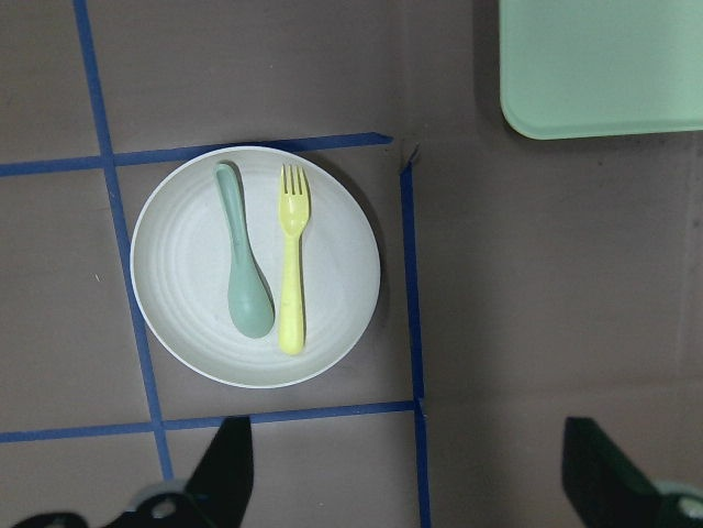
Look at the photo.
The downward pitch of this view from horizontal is 75°.
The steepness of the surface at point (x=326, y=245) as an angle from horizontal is 4°.
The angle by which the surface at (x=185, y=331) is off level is 18°.
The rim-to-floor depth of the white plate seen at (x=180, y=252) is 2.1 centimeters.
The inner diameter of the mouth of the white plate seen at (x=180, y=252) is 19.4 centimeters.
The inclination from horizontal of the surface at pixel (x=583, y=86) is 1°.
